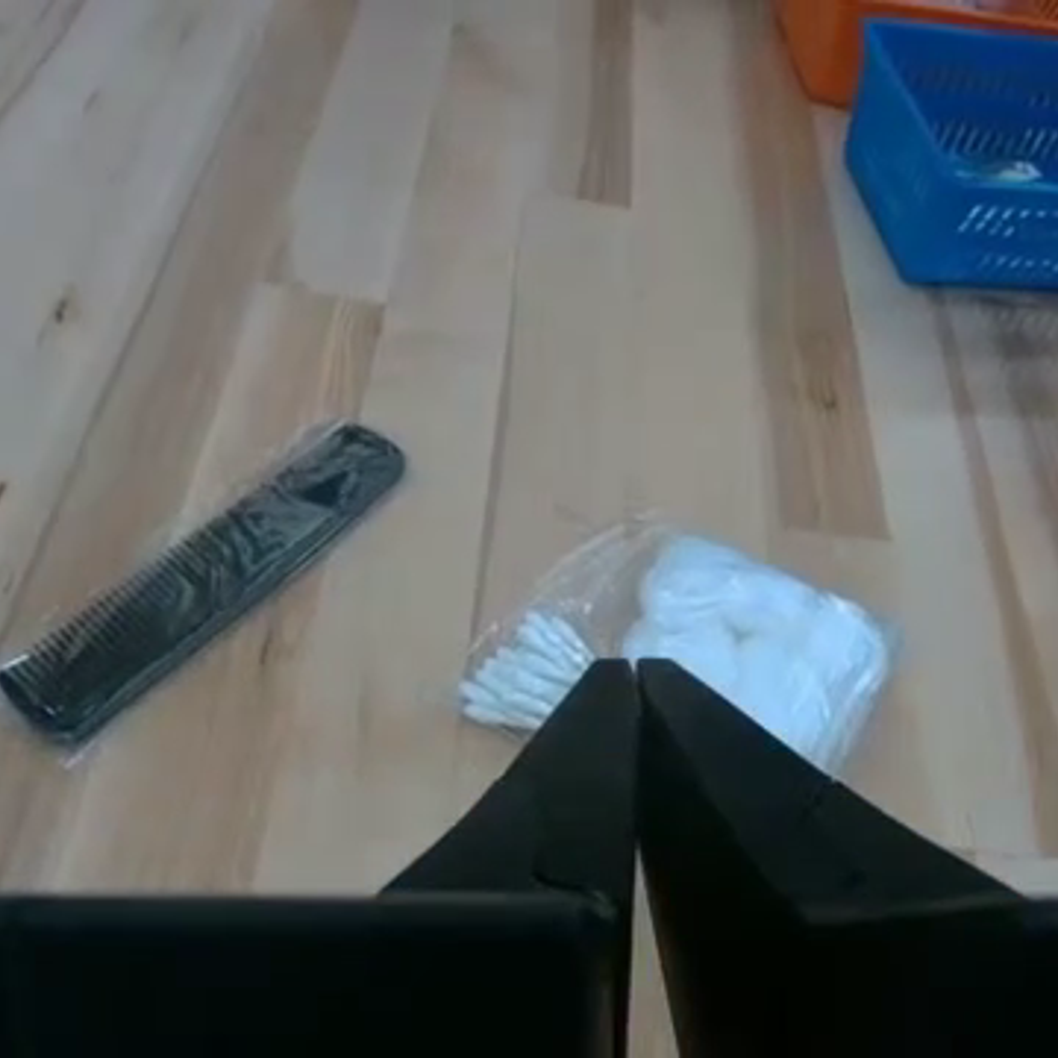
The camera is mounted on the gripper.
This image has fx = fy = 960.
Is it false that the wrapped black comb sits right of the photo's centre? yes
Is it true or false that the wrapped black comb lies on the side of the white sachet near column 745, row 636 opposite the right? true
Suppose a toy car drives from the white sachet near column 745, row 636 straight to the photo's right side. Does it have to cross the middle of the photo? no
